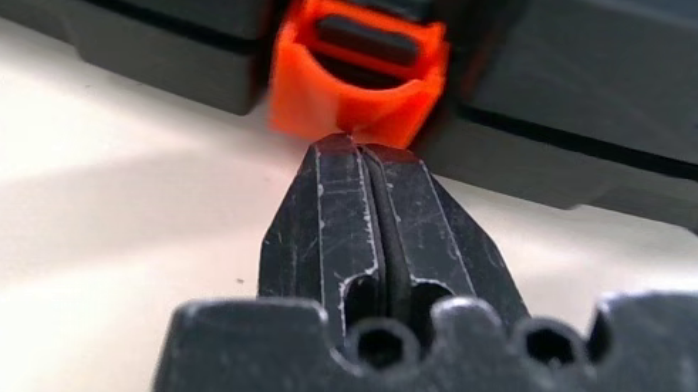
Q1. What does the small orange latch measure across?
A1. Roughly 2.7 centimeters.

